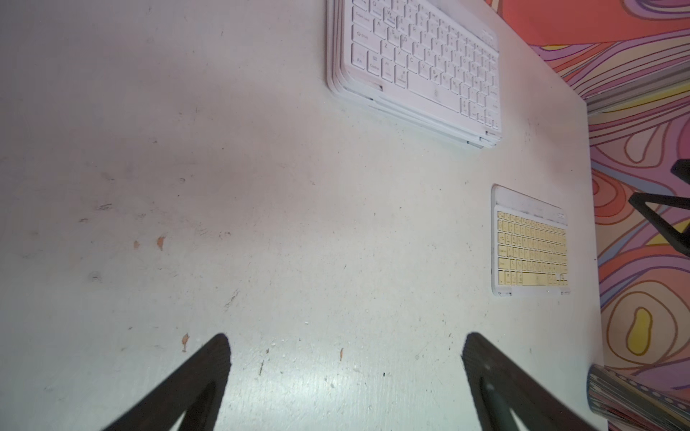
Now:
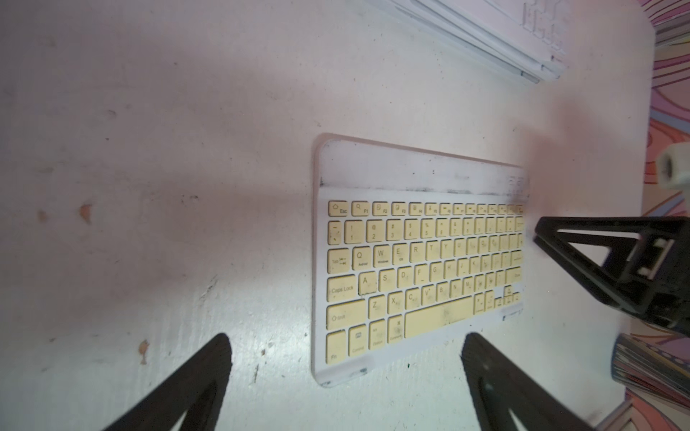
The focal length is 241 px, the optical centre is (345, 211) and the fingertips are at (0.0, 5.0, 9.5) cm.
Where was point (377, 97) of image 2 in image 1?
[355, 163]
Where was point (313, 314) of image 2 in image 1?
[305, 323]
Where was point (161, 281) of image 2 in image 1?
[201, 290]
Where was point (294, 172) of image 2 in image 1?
[295, 216]
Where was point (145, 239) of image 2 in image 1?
[194, 261]
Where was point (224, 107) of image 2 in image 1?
[250, 174]
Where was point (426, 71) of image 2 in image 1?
[391, 144]
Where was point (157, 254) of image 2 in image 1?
[201, 271]
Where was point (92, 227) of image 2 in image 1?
[163, 252]
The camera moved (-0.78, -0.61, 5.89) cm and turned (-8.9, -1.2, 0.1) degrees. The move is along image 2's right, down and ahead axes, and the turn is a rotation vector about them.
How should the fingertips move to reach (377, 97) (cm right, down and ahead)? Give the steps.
Same point in image 1: (355, 163)
Lens distortion: small, but non-square pixels can throw off triangulation
Depth by eye ≈ 16.7 cm
Right of the camera ≈ 2.2 cm
Down from the camera ≈ -7.4 cm
Offset = (right, down, depth) - fingertips = (2.2, -7.4, 16.7) - (0.0, 5.0, 9.5) = (2.2, -12.4, 7.2) cm
Would closing now pinch that exact spot? no
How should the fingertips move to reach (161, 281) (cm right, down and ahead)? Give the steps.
Same point in image 1: (201, 290)
Lens distortion: small
Without the rotation = (201, 290) rotated by (8.9, 1.2, -0.1) degrees = (213, 250)
Disparity in x = 213 - 161 = 52 px
Pixels from centre = 213 - 345 = -132 px
Depth = (focal length × move right - pixels from centre × move ahead) / disparity = (241 × (-0.78) - (-132) × 5.89) / 52 = (-187.98 - (-777.48)) / 52 = 589.5 / 52 = 11.3 cm
Right of the camera ≈ -8.6 cm
Down from the camera ≈ 3.0 cm
Offset = (right, down, depth) - fingertips = (-8.6, 3.0, 11.3) - (0.0, 5.0, 9.5) = (-8.6, -2.0, 1.8) cm
Would closing now pinch that exact spot? no
